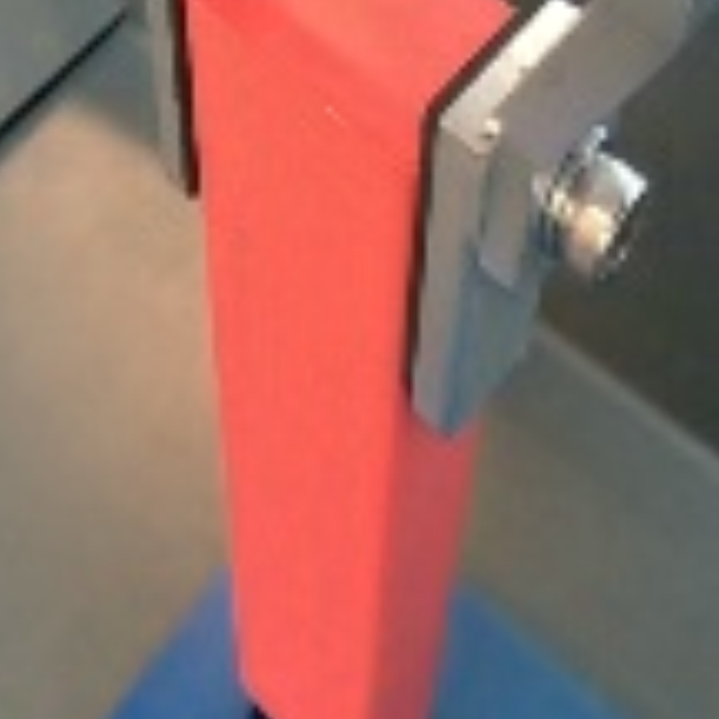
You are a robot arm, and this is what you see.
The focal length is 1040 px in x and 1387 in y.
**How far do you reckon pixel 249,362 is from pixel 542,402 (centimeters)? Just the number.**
22.3

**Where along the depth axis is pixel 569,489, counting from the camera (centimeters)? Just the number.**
35.1

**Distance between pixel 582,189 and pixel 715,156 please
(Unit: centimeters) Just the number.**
22.9

